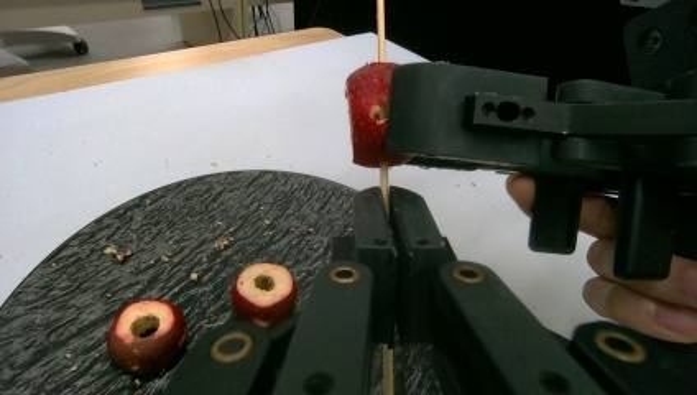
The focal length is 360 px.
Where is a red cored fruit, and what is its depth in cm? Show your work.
Pixel: (147, 338)
Edge pixels: (147, 300), (147, 372)
Apparent size = 372 - 300 = 72 px
Real size ≈ 2.9 cm
Distance = focal length × real size / apparent size = 360 × 2.9 / 72 = 14.5 cm
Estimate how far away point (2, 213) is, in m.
0.21
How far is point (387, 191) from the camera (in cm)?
10.3
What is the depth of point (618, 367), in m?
0.05
